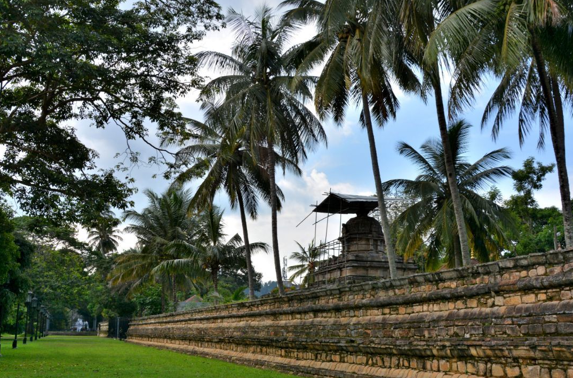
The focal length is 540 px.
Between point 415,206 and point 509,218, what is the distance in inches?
135

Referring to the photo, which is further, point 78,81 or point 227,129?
point 227,129

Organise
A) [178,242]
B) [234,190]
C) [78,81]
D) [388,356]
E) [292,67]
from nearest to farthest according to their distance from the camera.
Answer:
1. [388,356]
2. [78,81]
3. [292,67]
4. [234,190]
5. [178,242]

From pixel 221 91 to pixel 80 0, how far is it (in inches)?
307

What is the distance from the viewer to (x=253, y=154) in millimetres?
17445

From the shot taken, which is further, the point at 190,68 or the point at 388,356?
the point at 190,68

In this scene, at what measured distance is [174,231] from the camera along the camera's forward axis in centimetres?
3378

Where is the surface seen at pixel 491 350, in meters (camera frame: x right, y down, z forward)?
(2.83, 2.23, 7.39)

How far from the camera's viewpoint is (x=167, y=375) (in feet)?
42.2

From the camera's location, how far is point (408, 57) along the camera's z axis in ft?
47.0

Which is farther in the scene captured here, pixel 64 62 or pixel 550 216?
pixel 550 216

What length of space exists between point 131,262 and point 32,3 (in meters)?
24.8

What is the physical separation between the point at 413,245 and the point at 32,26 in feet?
48.7

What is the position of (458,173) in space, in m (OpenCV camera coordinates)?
(6.50, -0.58, 20.49)

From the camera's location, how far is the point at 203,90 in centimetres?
1440

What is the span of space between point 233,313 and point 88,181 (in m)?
7.59

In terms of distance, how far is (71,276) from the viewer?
51.3m

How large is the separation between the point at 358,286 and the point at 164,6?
833cm

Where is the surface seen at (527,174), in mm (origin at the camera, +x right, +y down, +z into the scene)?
(13872, -820, 31121)

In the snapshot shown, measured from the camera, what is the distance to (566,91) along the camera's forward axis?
41.4 ft

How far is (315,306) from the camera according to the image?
12.8 meters

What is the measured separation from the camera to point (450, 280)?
8.45 meters

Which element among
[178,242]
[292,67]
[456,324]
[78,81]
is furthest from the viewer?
[178,242]
